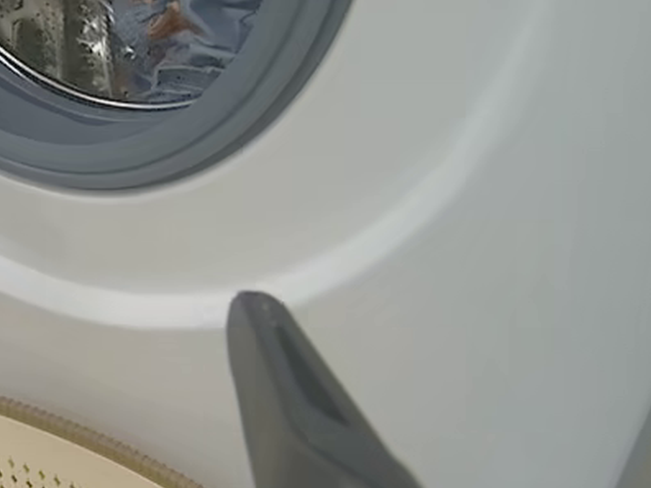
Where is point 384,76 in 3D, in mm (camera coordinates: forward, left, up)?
(339, -20, 65)

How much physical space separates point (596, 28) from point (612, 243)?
79 millimetres

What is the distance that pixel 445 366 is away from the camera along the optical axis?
1.262ft

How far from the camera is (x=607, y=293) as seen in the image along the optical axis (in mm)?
341

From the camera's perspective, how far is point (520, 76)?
1.027 feet

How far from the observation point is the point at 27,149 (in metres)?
0.418

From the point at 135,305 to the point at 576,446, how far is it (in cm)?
21.7

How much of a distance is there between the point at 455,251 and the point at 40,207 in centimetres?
22.6

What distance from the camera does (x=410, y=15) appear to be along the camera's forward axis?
1.056 feet

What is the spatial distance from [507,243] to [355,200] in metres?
0.064

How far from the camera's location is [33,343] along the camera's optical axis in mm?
481

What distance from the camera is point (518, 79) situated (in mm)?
313

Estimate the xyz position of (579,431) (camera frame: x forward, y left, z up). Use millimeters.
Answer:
(382, -98, -77)

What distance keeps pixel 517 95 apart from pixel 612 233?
5.9 cm

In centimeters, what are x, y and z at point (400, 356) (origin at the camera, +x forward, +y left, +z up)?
(39.0, -3.0, -5.0)

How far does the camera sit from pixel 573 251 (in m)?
0.336

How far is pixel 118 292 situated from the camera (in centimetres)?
45.2
